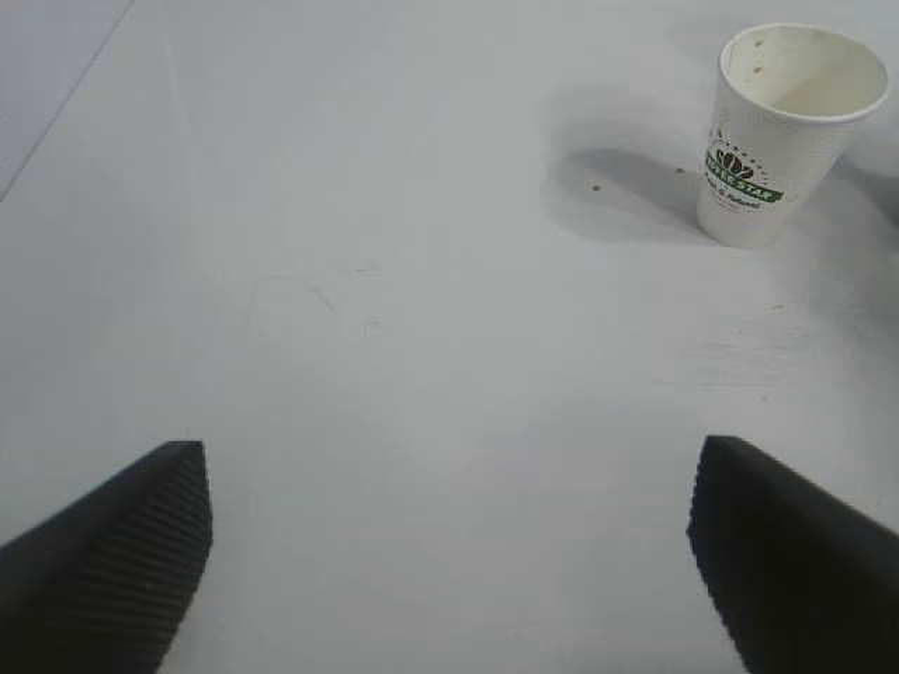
The width of the cup at <797, 84> is 76 mm.
